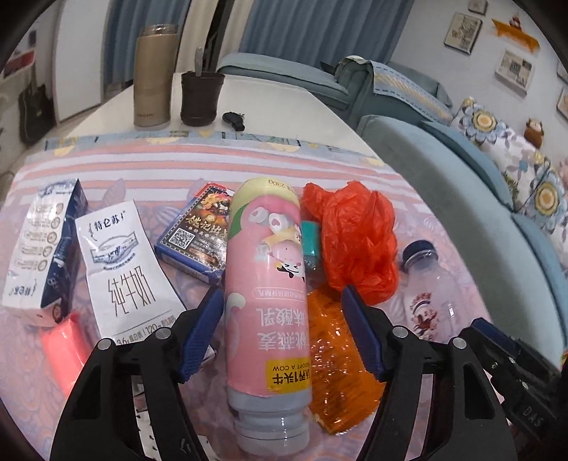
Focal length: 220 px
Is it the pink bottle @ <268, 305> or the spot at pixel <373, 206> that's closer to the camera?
the pink bottle @ <268, 305>
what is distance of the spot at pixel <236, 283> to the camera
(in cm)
10.9 centimetres
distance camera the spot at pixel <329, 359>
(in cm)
13.3 centimetres
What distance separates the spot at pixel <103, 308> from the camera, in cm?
8.7 centimetres
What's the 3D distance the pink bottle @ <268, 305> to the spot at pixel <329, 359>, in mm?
73 millimetres
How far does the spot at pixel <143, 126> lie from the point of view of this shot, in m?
0.282 metres
